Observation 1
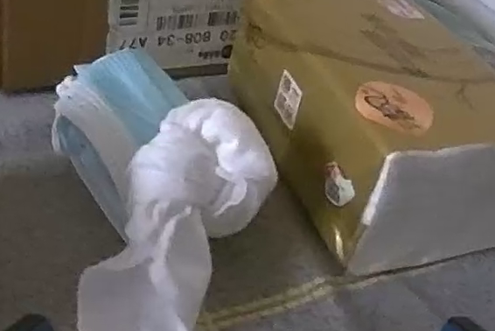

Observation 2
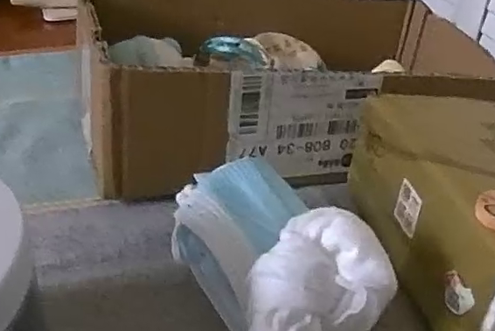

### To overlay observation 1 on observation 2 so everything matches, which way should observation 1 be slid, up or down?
down

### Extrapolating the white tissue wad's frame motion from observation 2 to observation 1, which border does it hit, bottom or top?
top

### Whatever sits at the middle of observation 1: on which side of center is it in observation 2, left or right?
right

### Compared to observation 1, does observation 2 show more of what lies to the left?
yes

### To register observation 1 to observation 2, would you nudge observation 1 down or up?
down

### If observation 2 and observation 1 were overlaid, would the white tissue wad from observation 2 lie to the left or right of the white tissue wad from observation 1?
right

